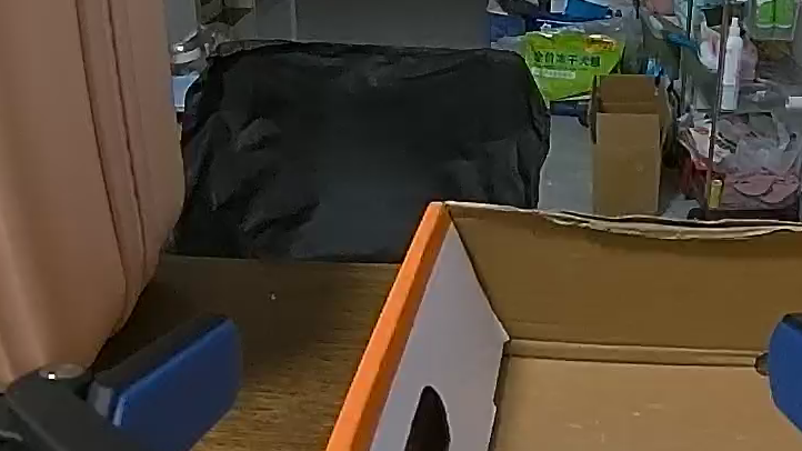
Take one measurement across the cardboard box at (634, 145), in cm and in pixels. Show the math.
Real size ≈ 16.5 cm
Edges: (593, 145), (662, 145)
Size in pixels = 662 - 593 = 69 px
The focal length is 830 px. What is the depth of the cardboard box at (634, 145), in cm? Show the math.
Distance from the camera = focal length · real size / size in pixels = 830 · 16.5 / 69 = 198.5 cm
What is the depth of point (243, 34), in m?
3.454
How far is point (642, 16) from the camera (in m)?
2.554
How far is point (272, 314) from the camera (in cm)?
36.1
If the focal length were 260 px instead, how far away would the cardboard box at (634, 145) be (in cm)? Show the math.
Distance from the camera = focal length · real size / size in pixels = 260 · 16.5 / 69 = 62.2 cm
